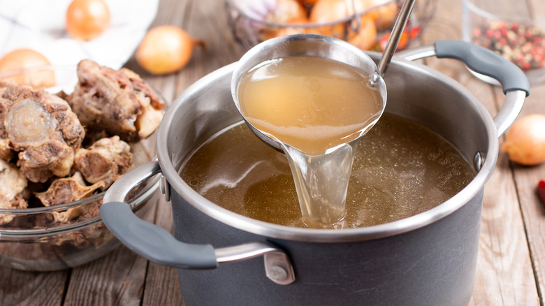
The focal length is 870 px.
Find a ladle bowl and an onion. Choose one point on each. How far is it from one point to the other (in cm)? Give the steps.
Ladle bowl: pixel (303, 49), depth ≈ 67.8 cm
Onion: pixel (165, 49), depth ≈ 91.4 cm
Difference across the image ≈ 13.8 cm
Depth difference = 91.4 - 67.8 = 23.6 cm
Total distance = √(difference across the image² + depth difference²) = √(13.8² + 23.6²) = 27.3 cm
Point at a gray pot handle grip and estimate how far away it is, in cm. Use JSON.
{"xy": [174, 247], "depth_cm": 51.4}
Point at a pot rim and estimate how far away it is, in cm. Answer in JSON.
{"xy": [325, 233], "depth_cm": 51.4}
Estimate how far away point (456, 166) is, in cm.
65.6
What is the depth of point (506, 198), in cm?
76.4
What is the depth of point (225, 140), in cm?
70.0
